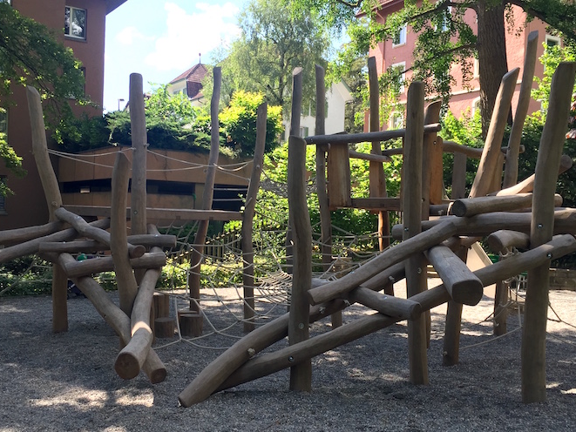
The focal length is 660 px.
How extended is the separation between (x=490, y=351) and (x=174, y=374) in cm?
342

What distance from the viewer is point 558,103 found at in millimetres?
4513

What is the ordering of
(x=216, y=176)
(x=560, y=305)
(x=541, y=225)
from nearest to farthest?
(x=541, y=225) → (x=560, y=305) → (x=216, y=176)

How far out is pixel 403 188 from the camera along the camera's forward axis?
534cm

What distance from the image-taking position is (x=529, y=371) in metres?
4.75

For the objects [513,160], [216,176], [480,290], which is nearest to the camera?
[480,290]

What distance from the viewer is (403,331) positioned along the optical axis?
28.9 feet

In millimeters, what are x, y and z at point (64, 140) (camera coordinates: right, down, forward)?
(-6453, -2182, 19418)

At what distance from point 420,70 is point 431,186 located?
9282 mm

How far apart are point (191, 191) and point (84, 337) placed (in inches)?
421

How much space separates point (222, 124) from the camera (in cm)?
1886

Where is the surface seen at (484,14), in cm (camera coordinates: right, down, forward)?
(409, -419, 1369)

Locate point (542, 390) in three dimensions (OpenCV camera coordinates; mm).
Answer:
(1859, 1277, 4799)

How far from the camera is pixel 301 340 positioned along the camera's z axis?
507 cm

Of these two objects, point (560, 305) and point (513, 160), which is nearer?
point (513, 160)

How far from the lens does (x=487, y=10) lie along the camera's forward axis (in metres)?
12.8

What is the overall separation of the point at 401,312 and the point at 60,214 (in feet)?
14.1

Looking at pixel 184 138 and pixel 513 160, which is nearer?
pixel 513 160

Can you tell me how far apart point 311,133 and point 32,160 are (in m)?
22.6

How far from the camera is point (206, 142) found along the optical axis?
59.8 feet

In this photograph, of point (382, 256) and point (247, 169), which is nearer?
point (382, 256)

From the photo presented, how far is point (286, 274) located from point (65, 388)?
3571mm

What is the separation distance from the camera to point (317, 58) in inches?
1259
